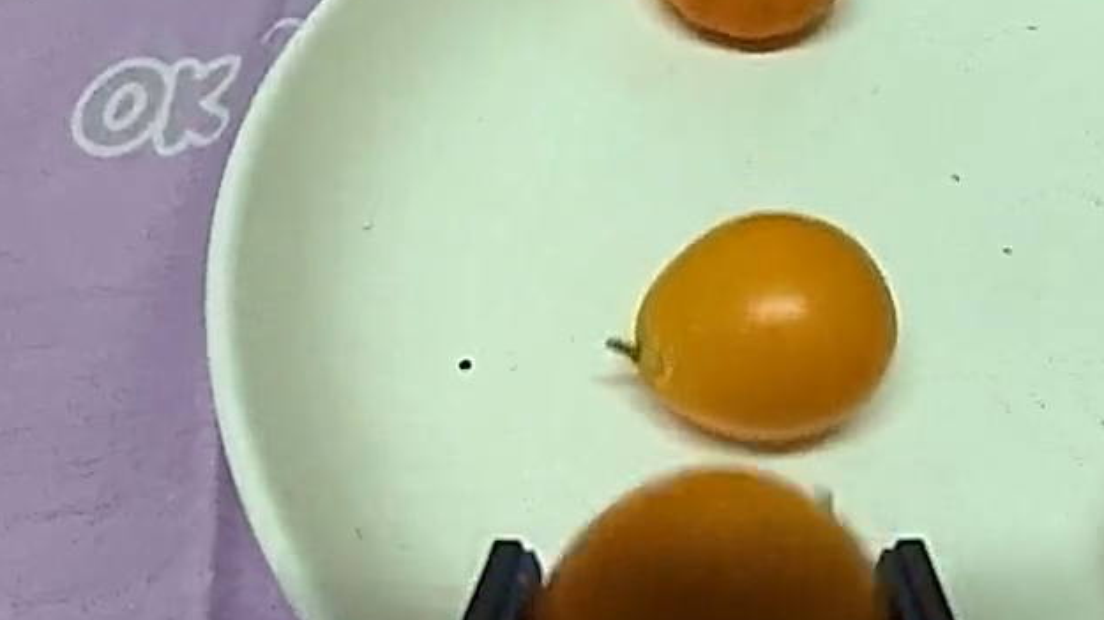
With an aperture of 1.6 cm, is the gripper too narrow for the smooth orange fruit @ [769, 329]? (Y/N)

Y

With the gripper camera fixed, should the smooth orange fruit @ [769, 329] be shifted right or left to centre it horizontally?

Left

